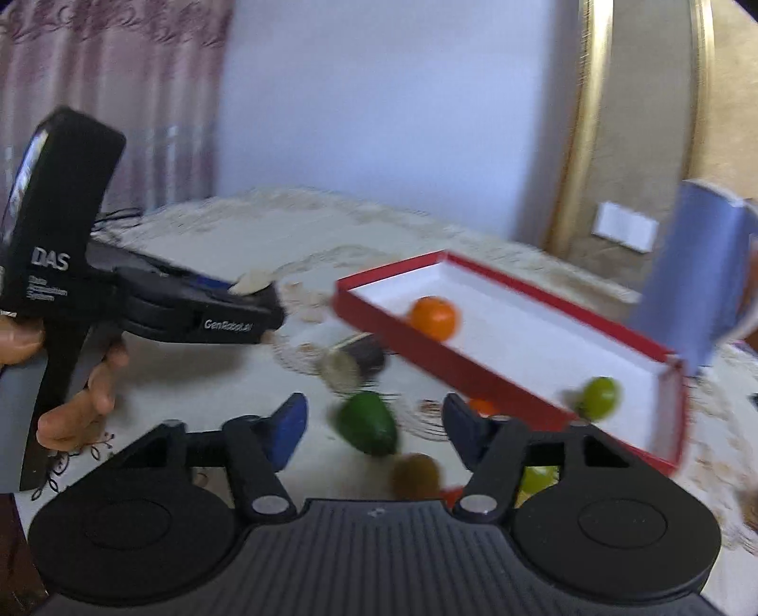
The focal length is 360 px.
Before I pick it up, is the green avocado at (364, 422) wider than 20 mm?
Yes

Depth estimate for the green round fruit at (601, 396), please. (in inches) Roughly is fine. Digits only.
9

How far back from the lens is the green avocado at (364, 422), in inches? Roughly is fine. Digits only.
7

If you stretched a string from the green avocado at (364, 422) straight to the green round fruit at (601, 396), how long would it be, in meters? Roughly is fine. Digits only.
0.18

